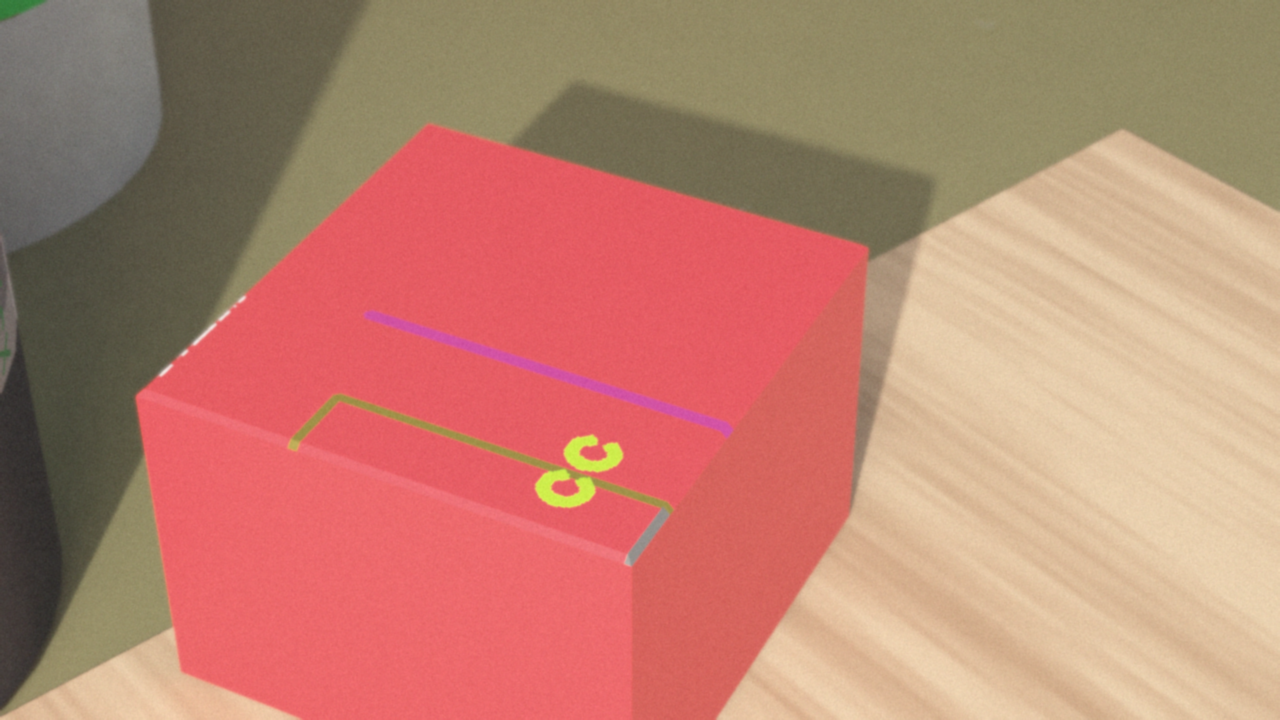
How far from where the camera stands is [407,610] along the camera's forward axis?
28.0 centimetres

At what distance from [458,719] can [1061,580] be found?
0.286 feet

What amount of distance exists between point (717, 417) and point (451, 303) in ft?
0.127

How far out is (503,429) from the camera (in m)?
0.275

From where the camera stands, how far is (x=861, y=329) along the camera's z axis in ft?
1.024

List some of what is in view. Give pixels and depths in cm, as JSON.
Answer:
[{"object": "box", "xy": [508, 448], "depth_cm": 27.2}]

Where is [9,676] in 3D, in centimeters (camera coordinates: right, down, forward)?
(-8.0, 4.0, 30.5)

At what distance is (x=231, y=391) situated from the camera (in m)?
0.280

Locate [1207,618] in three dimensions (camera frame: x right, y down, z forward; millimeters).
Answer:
(75, 34, 318)

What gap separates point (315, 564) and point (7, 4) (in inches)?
4.94

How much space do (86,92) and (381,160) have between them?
0.167 feet

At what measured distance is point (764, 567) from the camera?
0.993 ft

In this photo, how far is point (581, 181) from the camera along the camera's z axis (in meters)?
0.315

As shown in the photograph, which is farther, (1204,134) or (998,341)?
(1204,134)

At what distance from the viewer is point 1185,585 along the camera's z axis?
0.323 metres

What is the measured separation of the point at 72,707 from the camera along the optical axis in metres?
0.305

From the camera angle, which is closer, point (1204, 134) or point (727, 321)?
point (727, 321)

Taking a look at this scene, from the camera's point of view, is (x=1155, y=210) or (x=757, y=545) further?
(x=1155, y=210)
